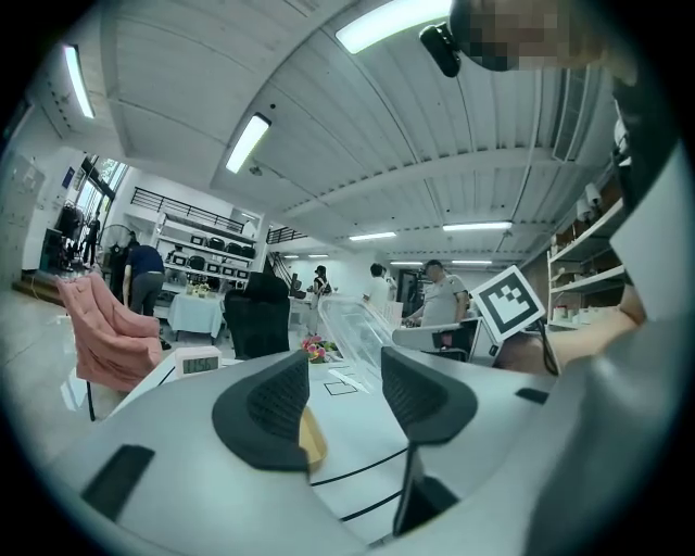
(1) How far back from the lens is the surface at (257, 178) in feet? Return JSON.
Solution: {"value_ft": 8.2}
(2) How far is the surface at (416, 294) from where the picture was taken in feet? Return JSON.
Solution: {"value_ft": 16.4}
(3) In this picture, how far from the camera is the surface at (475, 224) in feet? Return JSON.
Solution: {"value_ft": 7.5}
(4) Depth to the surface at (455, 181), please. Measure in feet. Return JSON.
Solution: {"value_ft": 6.5}
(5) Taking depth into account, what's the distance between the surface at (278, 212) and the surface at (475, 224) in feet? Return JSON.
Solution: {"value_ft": 13.7}
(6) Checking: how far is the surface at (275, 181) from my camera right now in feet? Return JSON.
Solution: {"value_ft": 8.6}
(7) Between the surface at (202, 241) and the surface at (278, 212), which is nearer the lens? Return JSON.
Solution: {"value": "surface at (202, 241)"}
